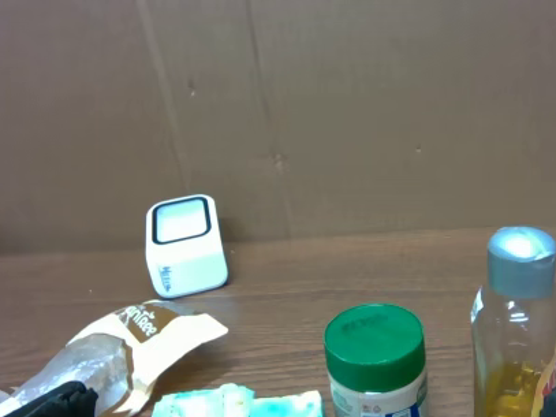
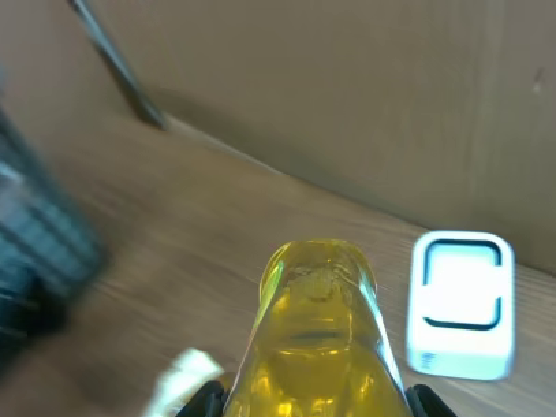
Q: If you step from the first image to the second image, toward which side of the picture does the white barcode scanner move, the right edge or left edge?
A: Right edge
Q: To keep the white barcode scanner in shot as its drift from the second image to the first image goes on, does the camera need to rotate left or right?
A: Left
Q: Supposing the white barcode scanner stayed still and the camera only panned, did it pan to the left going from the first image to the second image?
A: Yes
